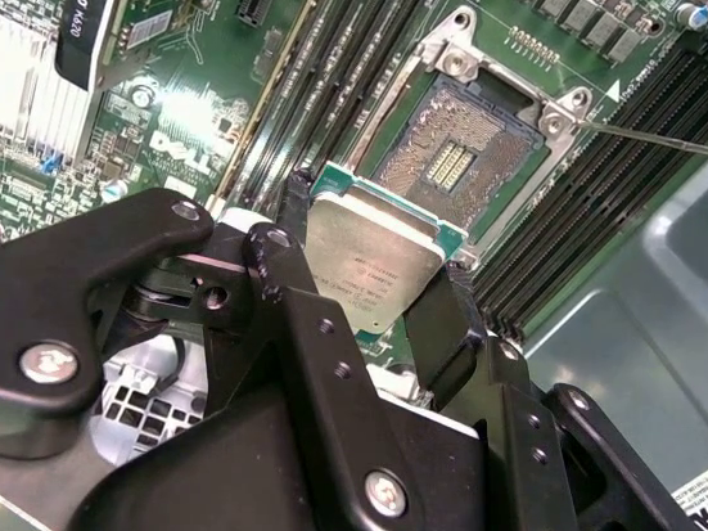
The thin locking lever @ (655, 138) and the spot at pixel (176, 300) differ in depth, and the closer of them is the spot at pixel (176, 300).
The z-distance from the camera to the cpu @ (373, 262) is 15.6 cm.
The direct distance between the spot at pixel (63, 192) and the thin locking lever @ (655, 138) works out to 23.0 cm.
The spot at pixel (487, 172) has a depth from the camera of 21.4 cm.
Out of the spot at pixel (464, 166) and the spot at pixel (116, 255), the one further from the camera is the spot at pixel (464, 166).
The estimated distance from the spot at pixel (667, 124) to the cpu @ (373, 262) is 13.9 cm.
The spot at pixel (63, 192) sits 21.9 cm from the camera.
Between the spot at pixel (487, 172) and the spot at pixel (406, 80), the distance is 5.2 cm.
